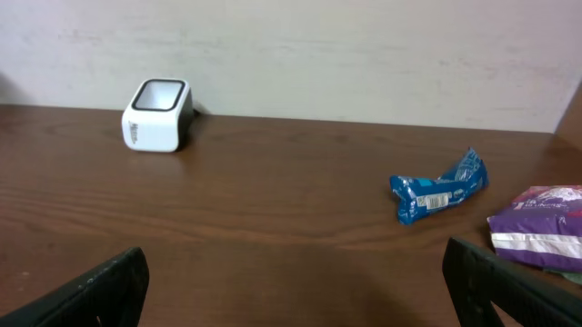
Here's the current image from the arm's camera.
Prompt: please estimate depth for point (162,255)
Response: 0.300 metres

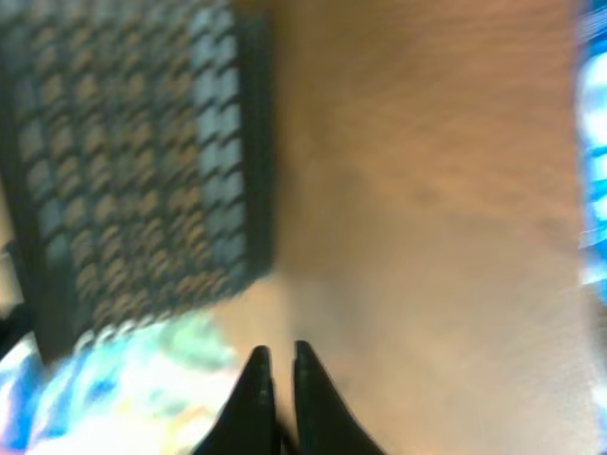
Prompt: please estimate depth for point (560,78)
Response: 0.178 metres

